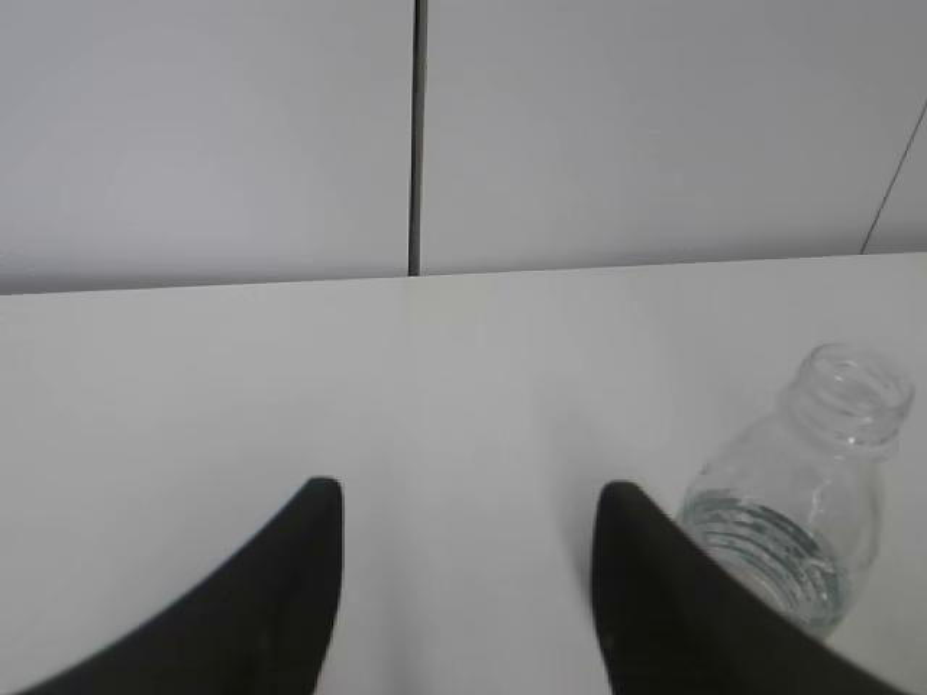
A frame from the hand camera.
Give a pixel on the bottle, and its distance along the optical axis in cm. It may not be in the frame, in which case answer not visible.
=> (804,507), 21 cm
